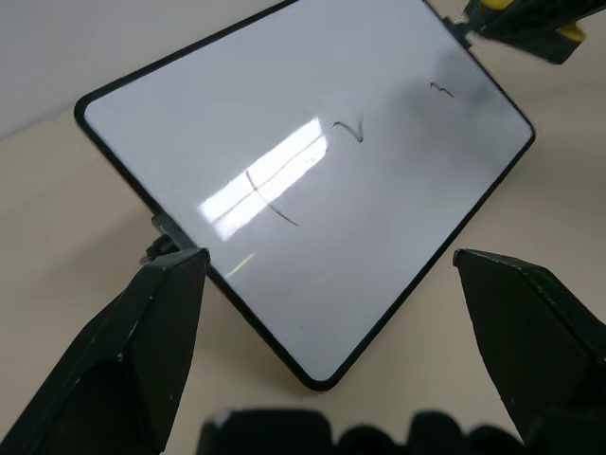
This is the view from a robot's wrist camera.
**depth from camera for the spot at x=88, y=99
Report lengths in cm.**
19.1

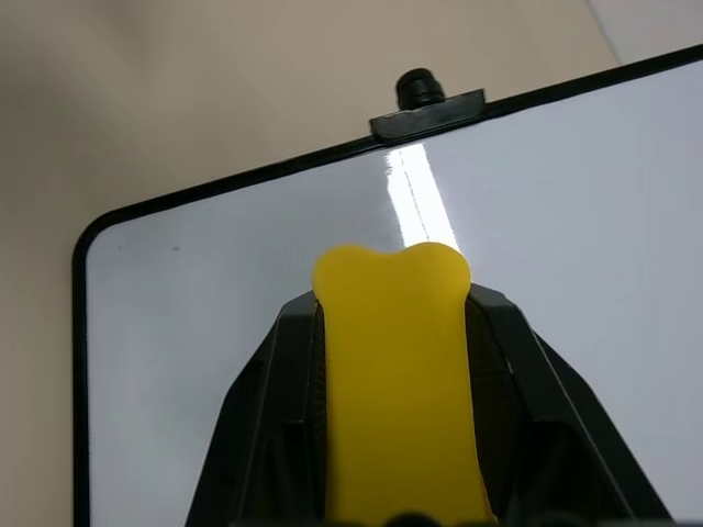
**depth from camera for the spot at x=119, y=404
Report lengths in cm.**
11.6

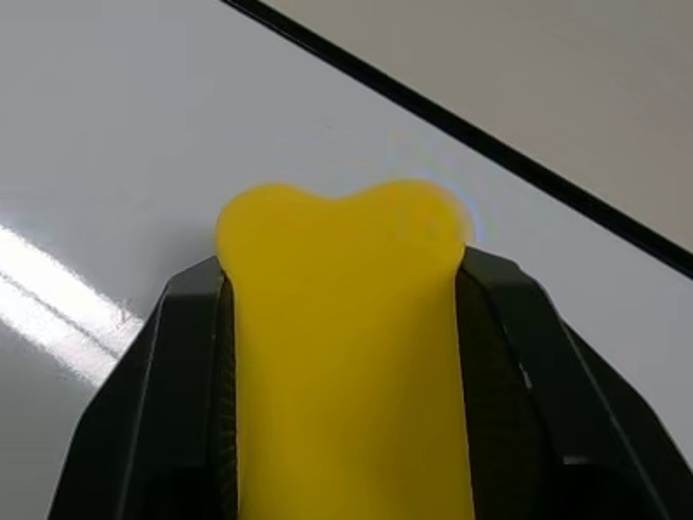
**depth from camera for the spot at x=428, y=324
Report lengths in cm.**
8.8

